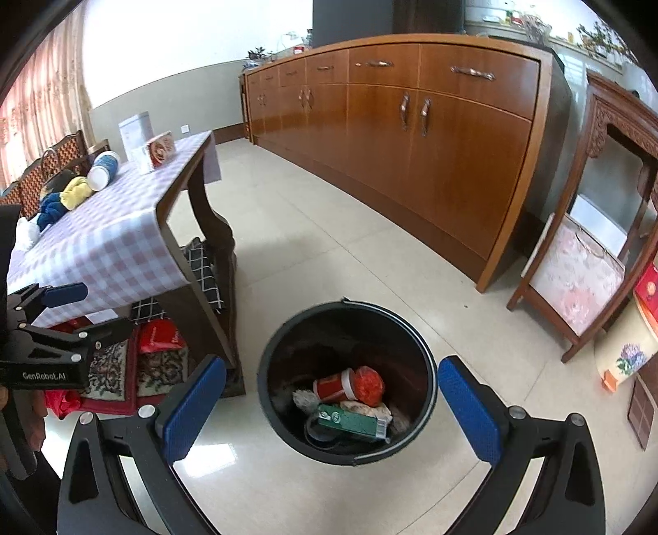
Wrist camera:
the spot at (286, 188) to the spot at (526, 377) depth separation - 0.772 m.
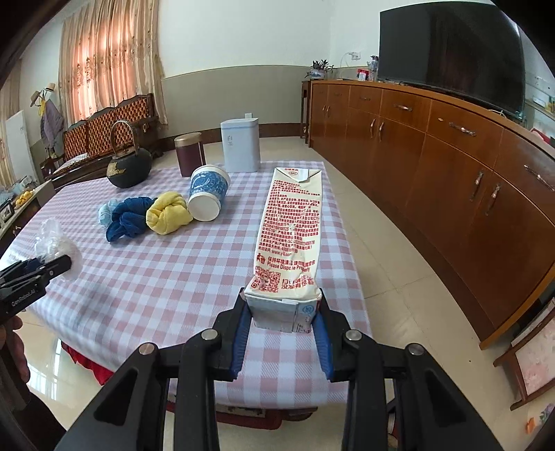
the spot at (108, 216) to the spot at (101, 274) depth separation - 0.096 m.
